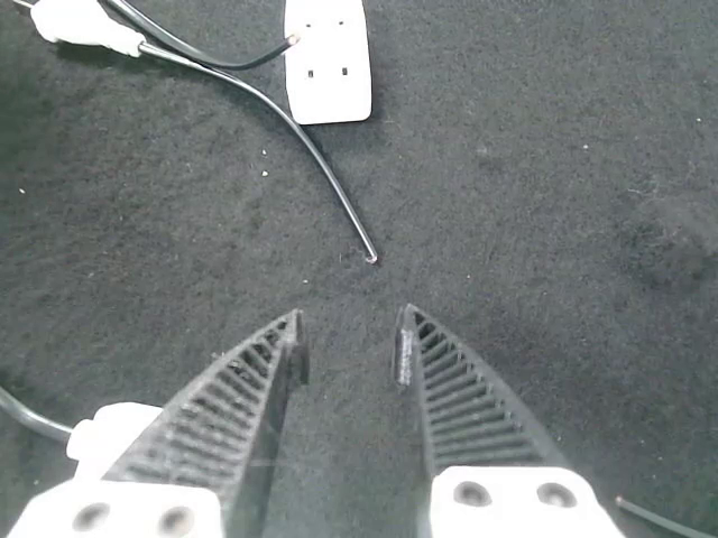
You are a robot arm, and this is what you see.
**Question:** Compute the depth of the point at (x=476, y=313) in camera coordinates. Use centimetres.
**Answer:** 18.0cm

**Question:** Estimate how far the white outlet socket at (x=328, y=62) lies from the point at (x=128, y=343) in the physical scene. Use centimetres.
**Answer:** 12.2cm

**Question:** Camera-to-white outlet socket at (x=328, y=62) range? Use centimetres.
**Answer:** 18.1cm

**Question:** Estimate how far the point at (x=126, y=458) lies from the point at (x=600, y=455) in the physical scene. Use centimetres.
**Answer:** 14.9cm

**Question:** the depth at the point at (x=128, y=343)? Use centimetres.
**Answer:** 18.0cm

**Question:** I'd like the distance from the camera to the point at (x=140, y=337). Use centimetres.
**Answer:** 18.0cm

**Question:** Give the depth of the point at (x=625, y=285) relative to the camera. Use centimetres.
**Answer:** 18.2cm

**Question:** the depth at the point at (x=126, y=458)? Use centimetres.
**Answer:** 8.5cm

